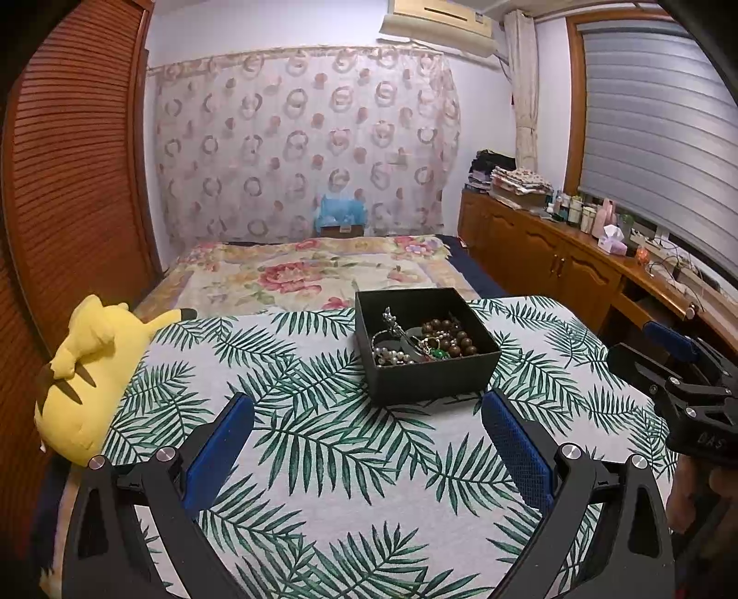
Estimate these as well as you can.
> How far are point (365,401) and point (552,358) from each other?
[A] 46 centimetres
[B] 26 centimetres
B
> Next: depth of point (264,361) minus depth of point (522,404).
[A] 4 centimetres
[B] 2 centimetres
[C] 1 centimetre
A
> Give an estimate of the distance between point (508,347) and point (305,91).
[A] 43 centimetres
[B] 205 centimetres
[C] 94 centimetres
[D] 449 centimetres
B
> Quick check: how far is point (264,361) from point (522,404)?
[A] 15 centimetres
[B] 59 centimetres
[C] 30 centimetres
C
